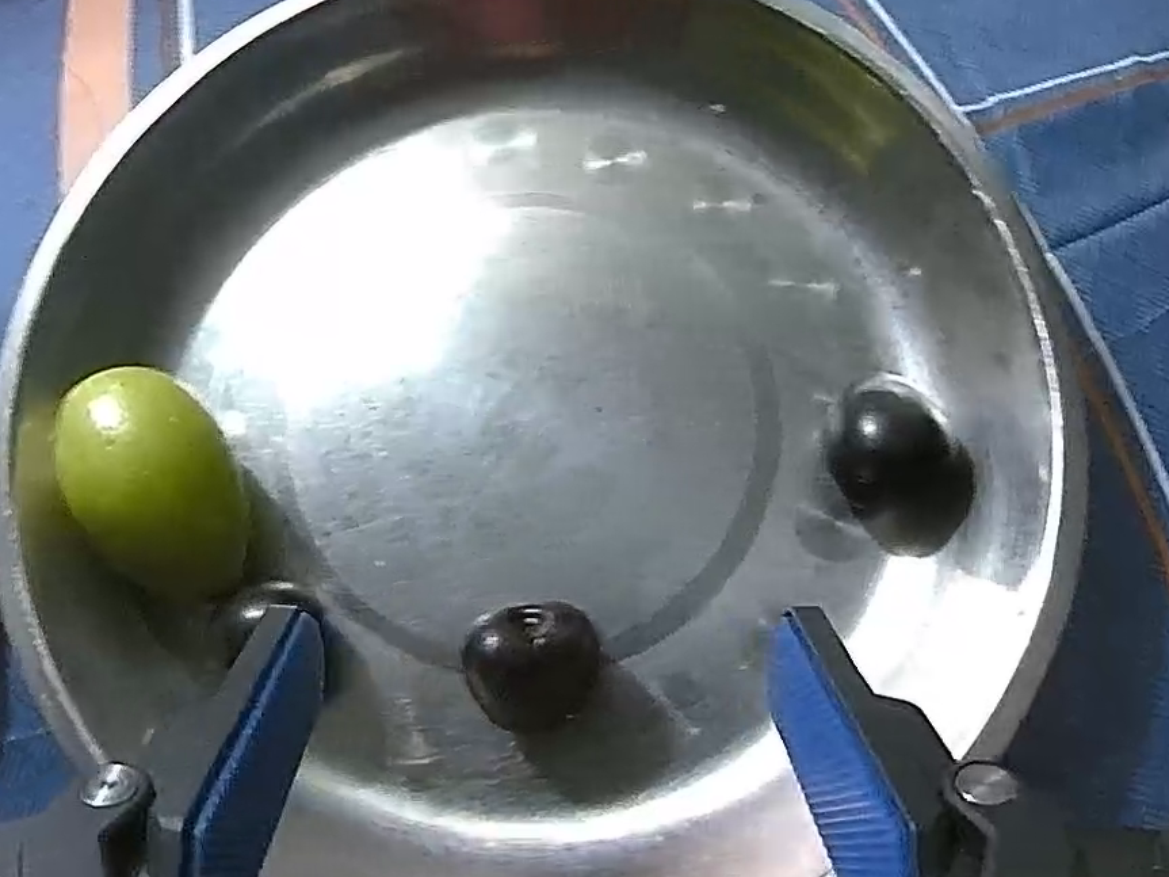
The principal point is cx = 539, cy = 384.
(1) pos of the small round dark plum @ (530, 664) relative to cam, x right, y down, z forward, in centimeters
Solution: (-0.1, 4.7, 14.8)
